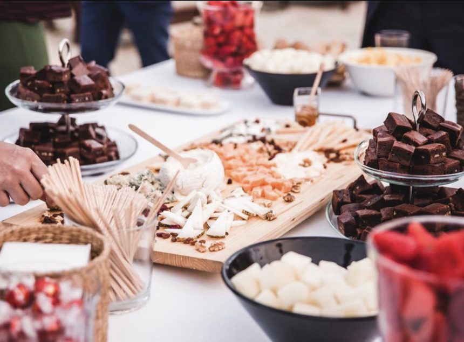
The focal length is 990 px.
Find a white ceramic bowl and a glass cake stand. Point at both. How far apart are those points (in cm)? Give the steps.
White ceramic bowl: pixel (380, 73), depth ≈ 248.4 cm
Glass cake stand: pixel (79, 109), depth ≈ 201.9 cm
Difference across the image ≈ 69.6 cm
Depth difference = 248.4 - 201.9 = 46.5 cm
Total distance = √(difference across the image² + depth difference²) = √(69.6² + 46.5²) = 83.7 cm
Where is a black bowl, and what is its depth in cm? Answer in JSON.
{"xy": [286, 84], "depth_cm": 244.1}
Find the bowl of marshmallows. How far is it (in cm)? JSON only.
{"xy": [287, 71], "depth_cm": 246.7}
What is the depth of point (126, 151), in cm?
212.6
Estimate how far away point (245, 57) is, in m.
2.635
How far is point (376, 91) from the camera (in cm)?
253.4
